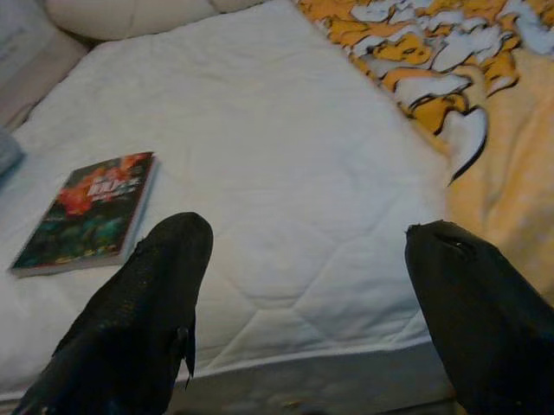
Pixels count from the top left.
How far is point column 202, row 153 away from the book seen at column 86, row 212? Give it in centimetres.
Around 18.3 cm, point to point.
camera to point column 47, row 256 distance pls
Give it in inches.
Somewhere near 16.8 in.
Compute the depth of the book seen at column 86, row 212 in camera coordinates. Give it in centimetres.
The depth is 47.2 cm.
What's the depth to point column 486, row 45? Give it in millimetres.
It's roughly 607 mm from the lens.
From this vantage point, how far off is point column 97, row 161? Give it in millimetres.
Point column 97, row 161 sits about 589 mm away.
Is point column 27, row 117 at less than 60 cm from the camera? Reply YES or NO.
NO
